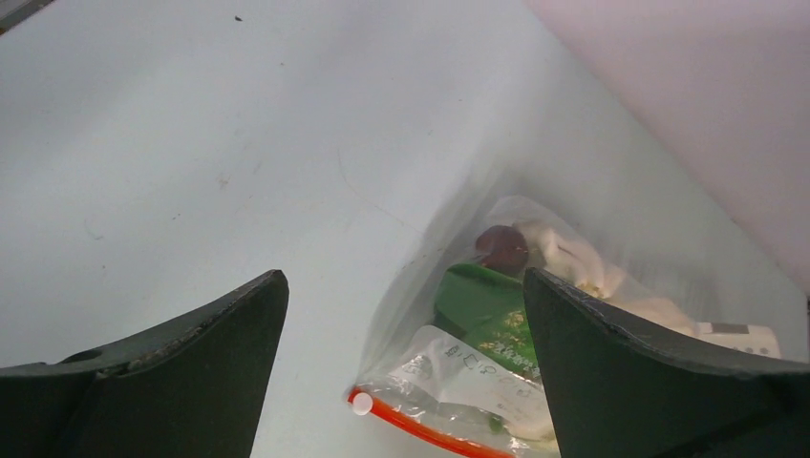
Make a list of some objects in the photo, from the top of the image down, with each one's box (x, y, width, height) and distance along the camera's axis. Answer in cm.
1. dark red round object: [476, 225, 53, 51]; 38.0 cm
2. green plastic object: [434, 263, 105, 114]; 34.5 cm

